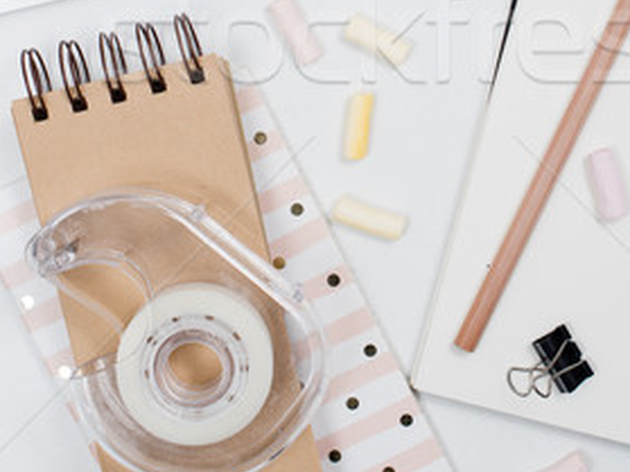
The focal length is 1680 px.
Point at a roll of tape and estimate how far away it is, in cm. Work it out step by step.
Pixel: (193, 398)
Opposite edges: (159, 436), (233, 292)
Apparent size = sqrt((233 - 159)^2 + (436 - 292)^2) = 162 px
True size: about 5.5 cm
Distance = focal length * true size / apparent size = 1680 * 5.5 / 162 = 57.0 cm
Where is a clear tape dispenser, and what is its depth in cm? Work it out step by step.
Pixel: (179, 337)
Opposite edges: (75, 206), (274, 457)
Apparent size = sqrt((274 - 75)^2 + (457 - 206)^2) = 320 px
True size: about 11.1 cm
Distance = focal length * true size / apparent size = 1680 * 11.1 / 320 = 58.3 cm
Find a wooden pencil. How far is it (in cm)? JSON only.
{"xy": [576, 116], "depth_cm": 59.7}
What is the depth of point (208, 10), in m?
0.60
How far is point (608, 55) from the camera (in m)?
0.60
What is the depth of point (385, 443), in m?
0.60
